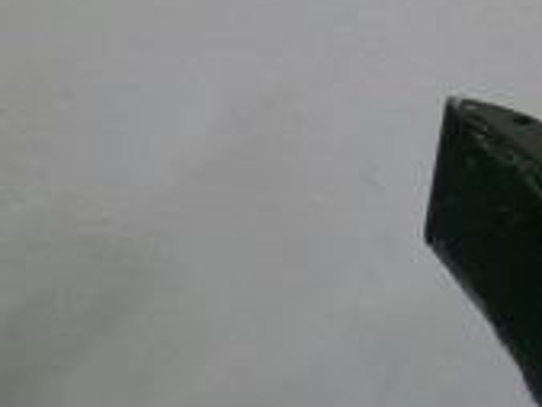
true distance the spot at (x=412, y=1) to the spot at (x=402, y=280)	0.080 m
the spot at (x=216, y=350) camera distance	0.142 m
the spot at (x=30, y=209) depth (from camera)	0.143 m
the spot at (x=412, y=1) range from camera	0.194 m
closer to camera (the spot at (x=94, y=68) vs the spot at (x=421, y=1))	the spot at (x=94, y=68)
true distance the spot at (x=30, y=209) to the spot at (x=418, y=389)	0.088 m
